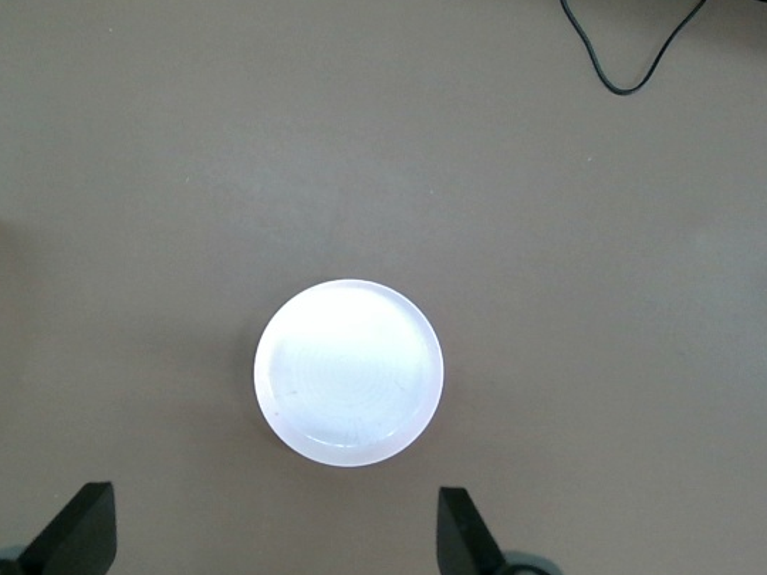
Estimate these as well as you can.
- Quick one: is the plate at (350, 358) under 10 centimeters wide? True or false?
- false
